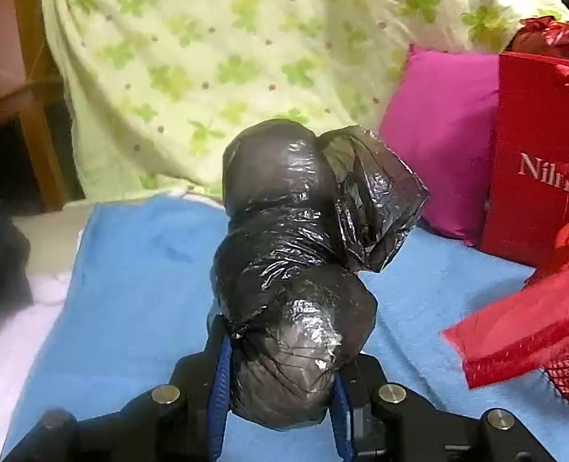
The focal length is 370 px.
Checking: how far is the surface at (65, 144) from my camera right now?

98.9 centimetres

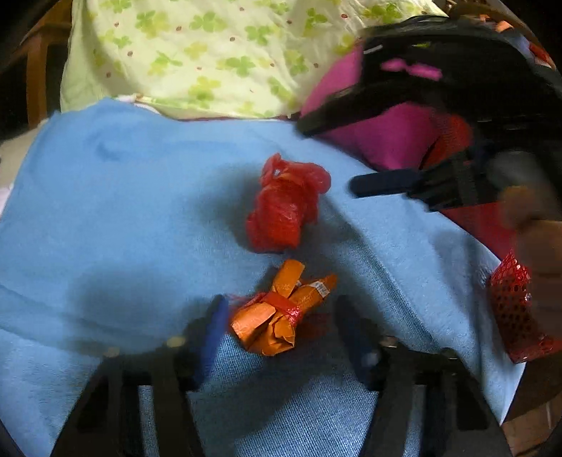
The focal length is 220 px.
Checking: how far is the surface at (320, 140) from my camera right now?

46.4 centimetres

